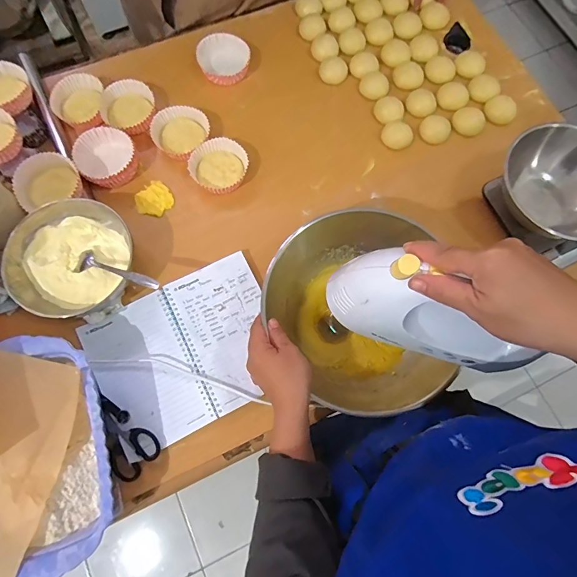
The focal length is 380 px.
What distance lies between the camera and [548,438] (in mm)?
240

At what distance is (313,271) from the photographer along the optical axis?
22.29 inches

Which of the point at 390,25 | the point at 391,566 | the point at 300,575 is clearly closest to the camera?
the point at 391,566

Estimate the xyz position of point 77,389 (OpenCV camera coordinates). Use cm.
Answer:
(-27.3, 13.1, 48.6)

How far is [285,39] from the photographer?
70.5 cm

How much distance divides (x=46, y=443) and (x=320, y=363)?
35.5cm

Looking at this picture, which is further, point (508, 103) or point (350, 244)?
point (508, 103)

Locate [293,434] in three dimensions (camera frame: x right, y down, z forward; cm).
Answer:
(0.5, 15.0, 38.5)

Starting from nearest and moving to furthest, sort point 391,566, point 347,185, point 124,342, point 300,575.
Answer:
point 391,566 < point 300,575 < point 124,342 < point 347,185

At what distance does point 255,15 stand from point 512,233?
2.013ft

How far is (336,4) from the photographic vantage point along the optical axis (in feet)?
2.38

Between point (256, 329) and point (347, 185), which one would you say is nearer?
point (256, 329)

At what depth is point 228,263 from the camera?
0.58m

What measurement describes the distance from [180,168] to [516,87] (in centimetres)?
63.2

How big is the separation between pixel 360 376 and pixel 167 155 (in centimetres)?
46.8

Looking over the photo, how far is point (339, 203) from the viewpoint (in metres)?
0.61

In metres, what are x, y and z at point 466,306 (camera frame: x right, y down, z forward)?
(0.133, 0.014, 0.281)

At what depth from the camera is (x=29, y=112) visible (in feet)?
2.09

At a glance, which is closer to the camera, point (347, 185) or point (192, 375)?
point (192, 375)

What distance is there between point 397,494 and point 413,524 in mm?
52

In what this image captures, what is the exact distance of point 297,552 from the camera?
1.045ft

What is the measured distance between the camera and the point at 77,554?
1.358 ft

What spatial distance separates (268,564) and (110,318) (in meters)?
0.39
